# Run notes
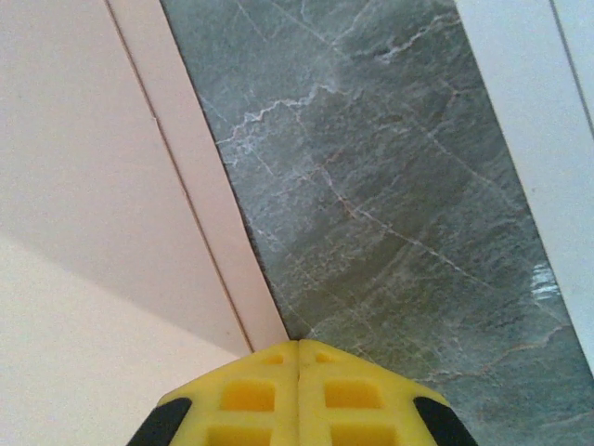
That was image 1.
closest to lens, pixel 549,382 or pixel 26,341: pixel 549,382
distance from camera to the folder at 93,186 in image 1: 89 millimeters
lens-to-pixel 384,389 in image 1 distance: 67 millimeters
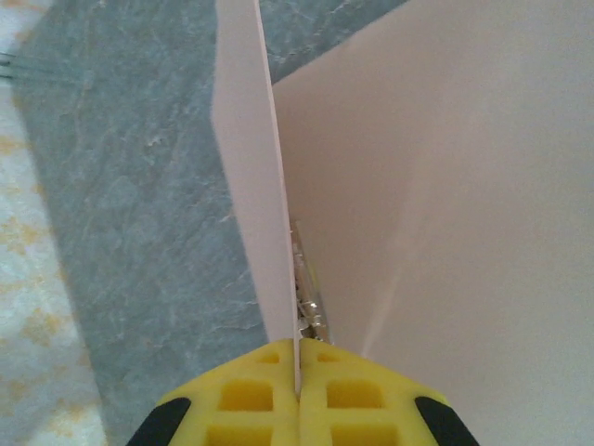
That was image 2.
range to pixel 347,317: 270 millimeters
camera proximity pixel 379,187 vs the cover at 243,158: pixel 379,187
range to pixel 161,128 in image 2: 361 millimeters
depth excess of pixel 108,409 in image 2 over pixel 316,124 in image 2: 273 millimeters
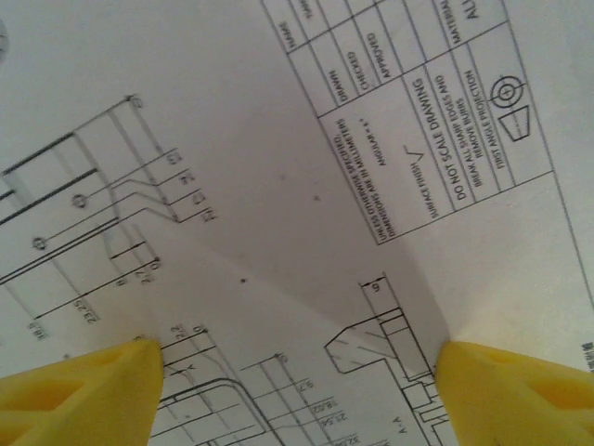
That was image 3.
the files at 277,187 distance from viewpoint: 79 millimeters
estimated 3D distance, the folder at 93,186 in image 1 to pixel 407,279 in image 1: 78 millimeters
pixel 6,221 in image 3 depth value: 85 millimeters
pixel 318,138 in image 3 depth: 75 millimeters
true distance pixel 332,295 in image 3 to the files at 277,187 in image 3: 29 millimeters
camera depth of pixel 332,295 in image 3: 86 millimeters
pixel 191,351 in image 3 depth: 93 millimeters
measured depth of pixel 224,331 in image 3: 91 millimeters
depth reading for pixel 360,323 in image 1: 84 millimeters
